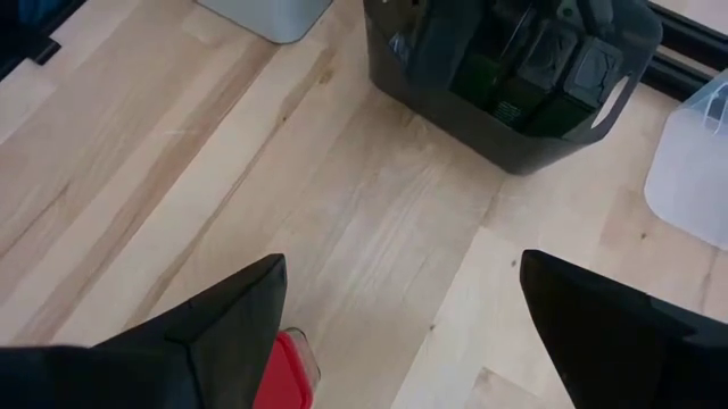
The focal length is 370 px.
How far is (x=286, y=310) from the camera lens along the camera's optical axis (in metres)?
0.28

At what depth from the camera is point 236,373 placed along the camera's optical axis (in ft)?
0.25

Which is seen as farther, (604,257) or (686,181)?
(686,181)

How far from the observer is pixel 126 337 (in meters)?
0.06

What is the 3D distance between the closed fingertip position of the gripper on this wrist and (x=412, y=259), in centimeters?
18.6

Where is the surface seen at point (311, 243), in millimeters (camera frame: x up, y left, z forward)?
(-29, 43, 291)

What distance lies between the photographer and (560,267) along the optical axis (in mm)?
91

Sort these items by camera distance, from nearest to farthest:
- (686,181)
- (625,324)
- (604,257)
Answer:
(625,324) → (604,257) → (686,181)

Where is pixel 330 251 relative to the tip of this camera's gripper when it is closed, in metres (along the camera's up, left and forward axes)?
(-0.017, 0.038, 0.181)

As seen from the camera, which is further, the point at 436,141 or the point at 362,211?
the point at 436,141

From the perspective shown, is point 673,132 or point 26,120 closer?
point 26,120

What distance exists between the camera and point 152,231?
0.942ft

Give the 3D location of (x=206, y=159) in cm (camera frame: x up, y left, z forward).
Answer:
(3.9, 13.3, 30.6)

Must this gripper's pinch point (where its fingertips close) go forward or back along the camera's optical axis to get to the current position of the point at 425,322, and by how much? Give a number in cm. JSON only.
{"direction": "forward", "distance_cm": 16.9}

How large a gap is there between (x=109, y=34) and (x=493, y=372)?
43.8cm

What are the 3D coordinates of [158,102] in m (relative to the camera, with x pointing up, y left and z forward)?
(0.091, 0.180, 0.318)

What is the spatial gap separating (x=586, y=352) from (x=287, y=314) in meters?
0.23

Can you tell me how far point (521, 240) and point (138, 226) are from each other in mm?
307

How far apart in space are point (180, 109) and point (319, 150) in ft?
0.42

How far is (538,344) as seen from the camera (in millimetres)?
278

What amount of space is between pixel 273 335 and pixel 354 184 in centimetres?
21.7

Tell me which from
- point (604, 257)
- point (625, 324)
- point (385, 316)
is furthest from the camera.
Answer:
point (604, 257)

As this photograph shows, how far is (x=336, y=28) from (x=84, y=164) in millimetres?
249

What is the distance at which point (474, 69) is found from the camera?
0.26 metres

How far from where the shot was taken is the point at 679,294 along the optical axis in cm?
29.4

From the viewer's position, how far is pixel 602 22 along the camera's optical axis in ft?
0.90

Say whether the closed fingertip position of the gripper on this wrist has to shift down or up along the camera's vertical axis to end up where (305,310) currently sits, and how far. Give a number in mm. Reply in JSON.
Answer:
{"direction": "down", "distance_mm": 60}
